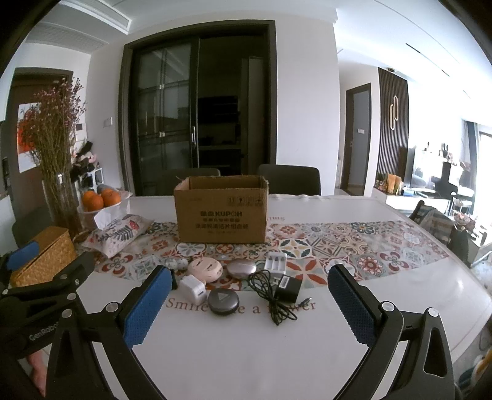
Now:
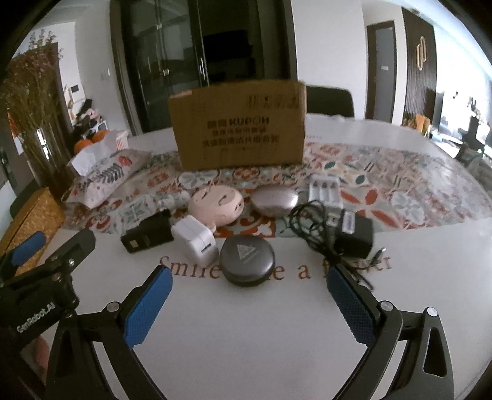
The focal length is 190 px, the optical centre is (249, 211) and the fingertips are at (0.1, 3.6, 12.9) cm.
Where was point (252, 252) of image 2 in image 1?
[226, 296]
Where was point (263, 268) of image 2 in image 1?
[232, 305]
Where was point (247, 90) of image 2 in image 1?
[228, 192]
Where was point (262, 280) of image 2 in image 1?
[232, 312]
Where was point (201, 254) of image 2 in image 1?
[197, 296]
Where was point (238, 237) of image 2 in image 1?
[218, 289]
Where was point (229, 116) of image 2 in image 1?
[215, 209]
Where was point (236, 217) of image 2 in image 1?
[217, 278]
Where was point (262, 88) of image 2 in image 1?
[238, 192]
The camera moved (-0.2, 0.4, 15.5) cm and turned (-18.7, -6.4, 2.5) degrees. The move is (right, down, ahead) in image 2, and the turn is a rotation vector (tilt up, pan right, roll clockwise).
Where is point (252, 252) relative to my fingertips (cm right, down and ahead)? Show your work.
Match in image 1: (226, 296)
Lens distortion: too large to triangulate
Estimated depth ≈ 17.2 cm
Right of the camera = (x - centre x) · depth / focal length = (252 - 249) · 17.2 / 190 = 0.3 cm
Down from the camera = (y - centre y) · depth / focal length = (252 - 211) · 17.2 / 190 = 3.7 cm
Offset = (right, down, depth) - fingertips = (0.3, 3.7, 17.2) - (0.1, 3.6, 12.9) = (0.2, 0.1, 4.3) cm
If I closed now, would that point be between the fingertips? no
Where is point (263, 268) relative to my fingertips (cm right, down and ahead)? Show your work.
Match in image 1: (232, 305)
Lens distortion: too large to triangulate
Estimated depth ≈ 16.3 cm
Right of the camera = (x - centre x) · depth / focal length = (263 - 249) · 16.3 / 190 = 1.2 cm
Down from the camera = (y - centre y) · depth / focal length = (268 - 211) · 16.3 / 190 = 4.9 cm
Offset = (right, down, depth) - fingertips = (1.2, 4.9, 16.3) - (0.1, 3.6, 12.9) = (1.1, 1.3, 3.4) cm
If I closed now, would that point be between the fingertips? no
